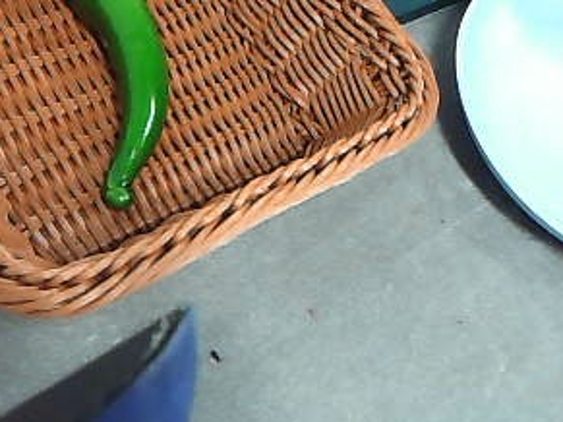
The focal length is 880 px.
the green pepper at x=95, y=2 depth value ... 14.8 in.
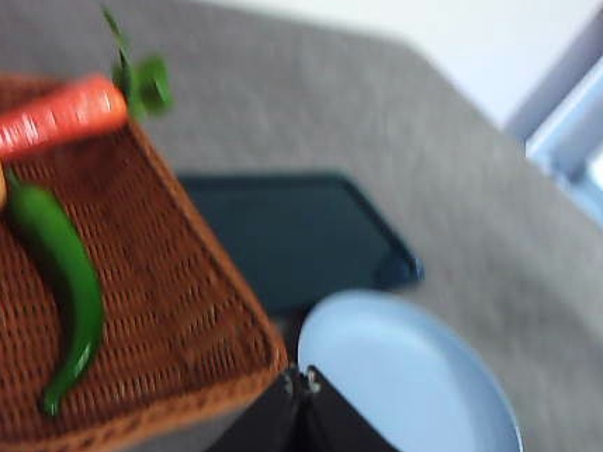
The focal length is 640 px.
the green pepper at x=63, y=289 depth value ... 15.2 in.
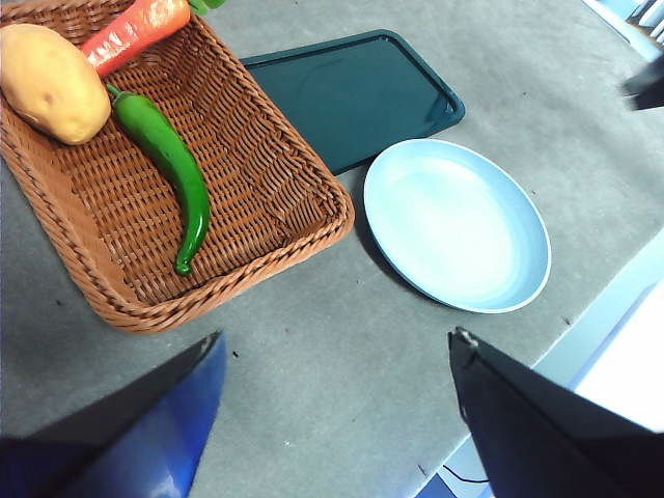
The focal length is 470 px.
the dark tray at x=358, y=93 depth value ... 20.9 in.
